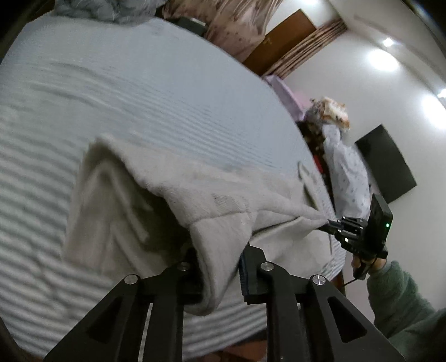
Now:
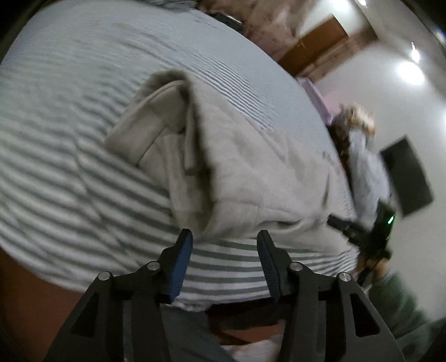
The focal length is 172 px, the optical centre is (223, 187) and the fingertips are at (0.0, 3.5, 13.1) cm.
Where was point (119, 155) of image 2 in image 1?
[79, 265]
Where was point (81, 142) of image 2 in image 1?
[41, 258]
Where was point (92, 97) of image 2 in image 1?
[34, 195]
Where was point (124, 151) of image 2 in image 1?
[82, 260]
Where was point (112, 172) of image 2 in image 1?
[82, 286]
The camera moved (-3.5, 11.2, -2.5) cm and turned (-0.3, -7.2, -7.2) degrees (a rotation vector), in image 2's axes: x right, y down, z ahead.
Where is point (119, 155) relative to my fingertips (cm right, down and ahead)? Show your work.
In image 1: (79, 265)
Lens distortion: too large to triangulate
Depth by eye ~ 17.6 cm
Right of the camera ~ -12.4 cm
Down from the camera ~ -3.9 cm
From the fingertips = (right, down, depth) - fingertips = (-12.4, -3.9, 17.6) - (0.0, 3.5, 13.1) = (-12.4, -7.4, 4.5) cm
Between the fingers? no
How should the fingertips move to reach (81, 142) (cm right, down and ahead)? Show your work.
In image 1: (41, 258)
Lens distortion: too large to triangulate
Depth by eye ~ 15.0 cm
Right of the camera ~ -17.3 cm
Down from the camera ~ -5.4 cm
From the fingertips = (right, down, depth) - fingertips = (-17.3, -5.4, 15.0) - (0.0, 3.5, 13.1) = (-17.3, -8.9, 1.9) cm
Between the fingers? no
